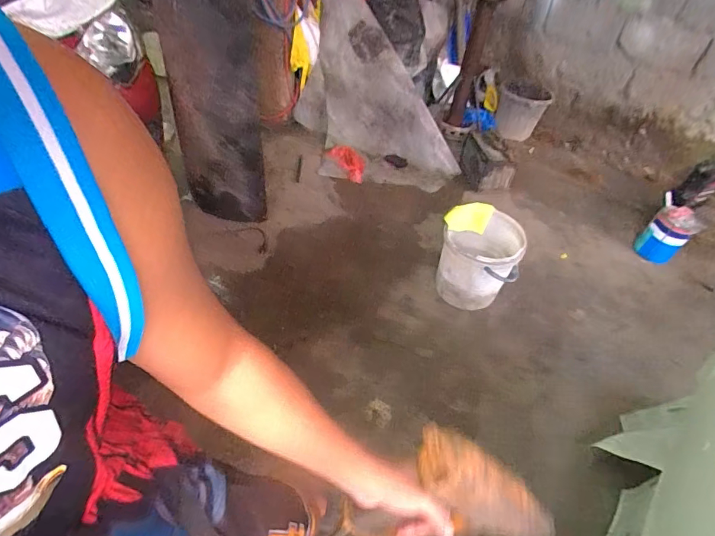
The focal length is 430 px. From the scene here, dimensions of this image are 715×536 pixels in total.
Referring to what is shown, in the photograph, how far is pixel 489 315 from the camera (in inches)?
65.24

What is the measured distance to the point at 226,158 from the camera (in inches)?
66.30

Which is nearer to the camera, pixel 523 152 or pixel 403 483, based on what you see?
pixel 403 483

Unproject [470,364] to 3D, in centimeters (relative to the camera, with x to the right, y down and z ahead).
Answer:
(39.5, 33.5, 149.4)

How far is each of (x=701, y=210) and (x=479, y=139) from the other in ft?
3.869

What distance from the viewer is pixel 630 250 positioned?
1.849 m

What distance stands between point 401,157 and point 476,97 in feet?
1.836

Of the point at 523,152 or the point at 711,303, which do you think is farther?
the point at 523,152

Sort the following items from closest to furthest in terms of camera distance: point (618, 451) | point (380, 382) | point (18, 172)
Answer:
point (18, 172)
point (618, 451)
point (380, 382)

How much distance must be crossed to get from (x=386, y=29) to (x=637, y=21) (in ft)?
3.646

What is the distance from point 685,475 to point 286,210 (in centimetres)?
164.1

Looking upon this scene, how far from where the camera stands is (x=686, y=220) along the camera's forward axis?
1681 millimetres

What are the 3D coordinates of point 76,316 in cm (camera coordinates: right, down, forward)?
(-11.9, 2.1, 18.2)

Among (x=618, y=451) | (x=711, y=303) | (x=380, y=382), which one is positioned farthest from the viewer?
(x=711, y=303)

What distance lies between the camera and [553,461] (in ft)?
4.292

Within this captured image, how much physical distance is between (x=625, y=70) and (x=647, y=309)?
114.4cm

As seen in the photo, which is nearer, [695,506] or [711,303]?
[695,506]

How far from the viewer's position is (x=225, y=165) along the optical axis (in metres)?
1.717

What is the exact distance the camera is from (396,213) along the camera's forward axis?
79.94 inches

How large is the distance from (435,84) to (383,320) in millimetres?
1430

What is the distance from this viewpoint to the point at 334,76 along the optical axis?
2307 mm

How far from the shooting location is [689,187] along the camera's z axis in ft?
6.053

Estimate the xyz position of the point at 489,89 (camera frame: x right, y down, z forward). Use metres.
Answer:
(0.759, -1.027, 2.459)
